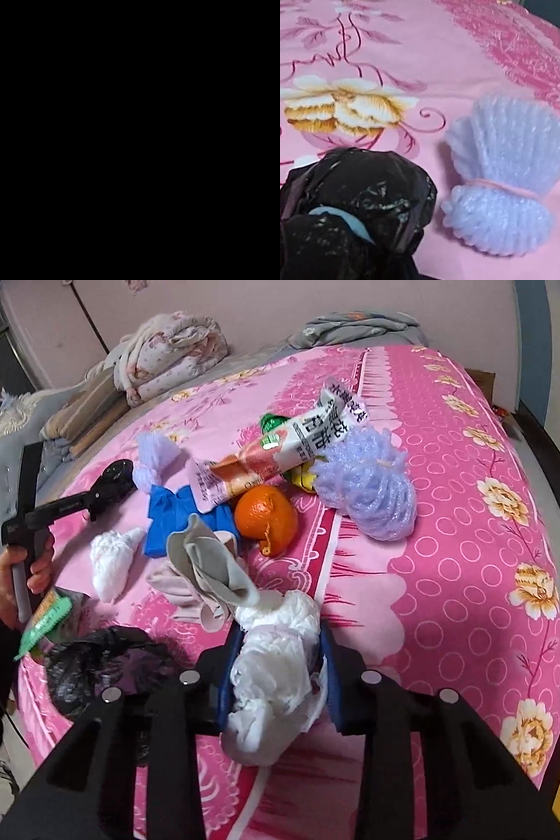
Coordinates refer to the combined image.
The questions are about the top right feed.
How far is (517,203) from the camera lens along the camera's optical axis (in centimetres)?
15.0

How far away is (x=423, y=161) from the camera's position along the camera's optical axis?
0.634 feet

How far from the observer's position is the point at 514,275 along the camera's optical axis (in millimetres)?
151

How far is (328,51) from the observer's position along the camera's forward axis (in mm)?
284

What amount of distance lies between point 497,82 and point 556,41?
0.916 feet

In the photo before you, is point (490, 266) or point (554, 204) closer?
point (490, 266)

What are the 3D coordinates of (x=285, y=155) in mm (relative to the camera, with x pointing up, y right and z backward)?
(-8, -79, -172)

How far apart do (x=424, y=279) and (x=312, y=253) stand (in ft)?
0.121

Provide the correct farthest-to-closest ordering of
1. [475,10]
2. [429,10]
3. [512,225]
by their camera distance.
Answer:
[475,10]
[429,10]
[512,225]

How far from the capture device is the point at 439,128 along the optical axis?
0.222 m

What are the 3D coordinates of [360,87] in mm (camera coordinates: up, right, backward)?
(42, -46, -242)

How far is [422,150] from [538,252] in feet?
0.315

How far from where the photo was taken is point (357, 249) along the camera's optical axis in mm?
96

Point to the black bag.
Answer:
(341,239)

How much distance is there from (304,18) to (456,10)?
0.241m

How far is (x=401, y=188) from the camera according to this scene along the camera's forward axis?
0.380ft

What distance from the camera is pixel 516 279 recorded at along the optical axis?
0.149m

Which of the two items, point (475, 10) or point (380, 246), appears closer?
point (380, 246)
